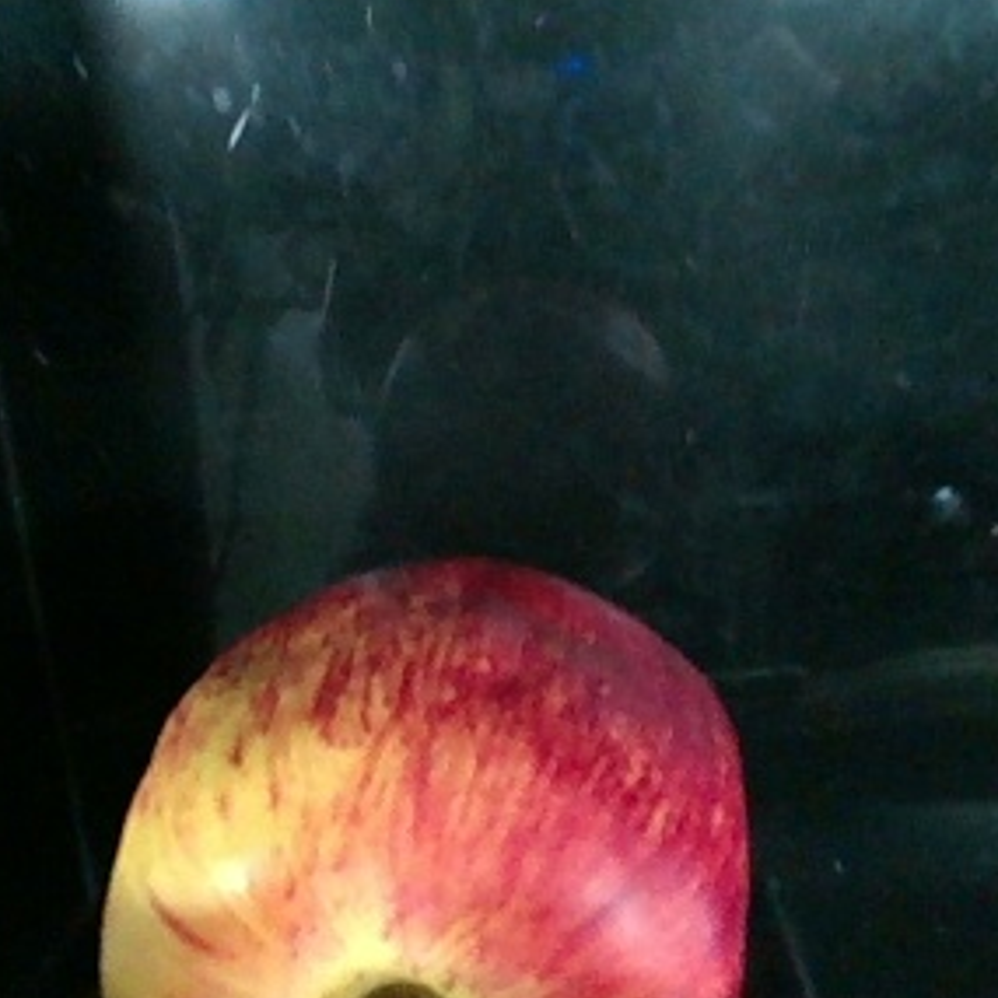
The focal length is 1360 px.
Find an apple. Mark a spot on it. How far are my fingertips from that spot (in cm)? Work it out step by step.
Where the fingertips would meet: at (440, 983), depth ≈ 16.4 cm
Apple: at (428, 919), depth ≈ 11.6 cm
Forward = object depth − fingertip depth = 11.6 − 16.4 = -4.8 cm
Right of the fingertips ≈ 0.2 cm
Down from the fingertips ≈ -2.4 cm
Total distance = √(forward² + right² + down²) = √((-4.8)² + 0.2² + (-2.4)²) = 5.4 cm
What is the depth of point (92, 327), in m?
0.211
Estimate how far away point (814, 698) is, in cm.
22.5
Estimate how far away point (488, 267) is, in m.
0.204
